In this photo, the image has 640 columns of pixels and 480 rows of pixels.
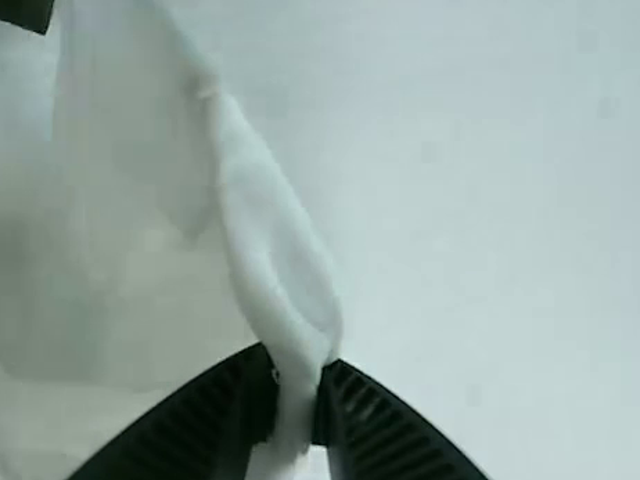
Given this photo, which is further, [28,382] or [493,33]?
[493,33]

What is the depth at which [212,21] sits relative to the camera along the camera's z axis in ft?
0.827

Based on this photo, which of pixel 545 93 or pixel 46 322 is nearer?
pixel 46 322

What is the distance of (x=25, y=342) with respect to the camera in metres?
0.215

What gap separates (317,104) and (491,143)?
86 millimetres

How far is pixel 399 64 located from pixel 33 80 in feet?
0.487

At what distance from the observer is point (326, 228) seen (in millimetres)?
263

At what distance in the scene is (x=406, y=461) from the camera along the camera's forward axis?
0.096 metres

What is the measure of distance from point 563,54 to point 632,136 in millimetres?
56

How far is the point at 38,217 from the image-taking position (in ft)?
0.726

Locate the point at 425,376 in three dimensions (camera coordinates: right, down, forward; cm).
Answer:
(4.7, 6.0, 27.1)

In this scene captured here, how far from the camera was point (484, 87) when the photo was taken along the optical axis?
29.7 centimetres

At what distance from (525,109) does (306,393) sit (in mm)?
220

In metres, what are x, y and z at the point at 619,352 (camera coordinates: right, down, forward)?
(0.152, 0.057, 0.316)

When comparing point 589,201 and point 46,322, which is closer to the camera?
point 46,322

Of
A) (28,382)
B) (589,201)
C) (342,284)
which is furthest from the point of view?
(589,201)

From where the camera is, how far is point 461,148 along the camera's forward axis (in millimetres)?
287

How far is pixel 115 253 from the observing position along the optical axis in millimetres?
221

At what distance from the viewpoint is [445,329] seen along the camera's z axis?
10.85 inches

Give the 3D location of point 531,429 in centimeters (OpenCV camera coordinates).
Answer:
(10.0, 9.0, 29.2)

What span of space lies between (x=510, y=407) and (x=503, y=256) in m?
0.071

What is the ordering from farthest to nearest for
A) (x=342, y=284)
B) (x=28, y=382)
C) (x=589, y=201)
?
(x=589, y=201), (x=342, y=284), (x=28, y=382)

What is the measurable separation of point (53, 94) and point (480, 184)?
18.1cm
